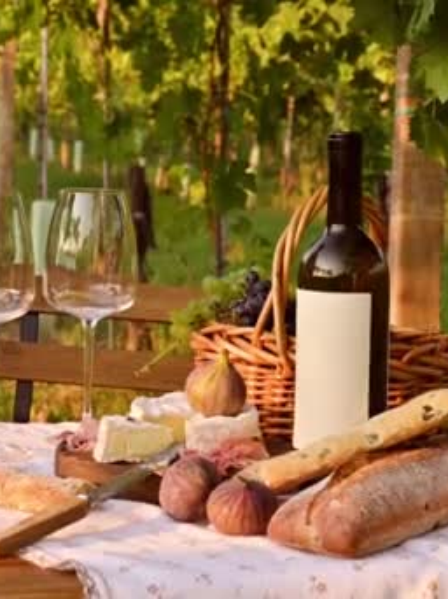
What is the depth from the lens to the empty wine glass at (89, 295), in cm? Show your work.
Edges: (89, 188), (89, 420)
Real span across the view ≈ 31.2 cm
Apparent span = 420 - 188 = 232 px
Focal length ≈ 1660 px
Distance from the camera = focal length · real span / apparent span = 1660 · 31.2 / 232 = 223.2 cm
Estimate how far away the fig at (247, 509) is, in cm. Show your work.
Edges: (205, 504), (279, 503)
Real span across the view ≈ 8.5 cm
Apparent span = √((279 - 205)² + (504 - 503)²) = 74 px
Distance from the camera = focal length · real span / apparent span = 1660 · 8.5 / 74 = 190.7 cm
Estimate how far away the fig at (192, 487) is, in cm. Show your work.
Edges: (200, 454), (172, 519)
Real span across the view ≈ 8.3 cm
Apparent span = √((200 - 172)² + (519 - 454)²) = 71 px
Distance from the camera = focal length · real span / apparent span = 1660 · 8.3 / 71 = 194.1 cm
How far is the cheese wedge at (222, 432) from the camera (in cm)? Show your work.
Edges: (184, 436), (259, 423)
Real span across the view ≈ 10.2 cm
Apparent span = √((259 - 184)² + (436 - 423)²) = 76 px
Distance from the camera = focal length · real span / apparent span = 1660 · 10.2 / 76 = 222.8 cm
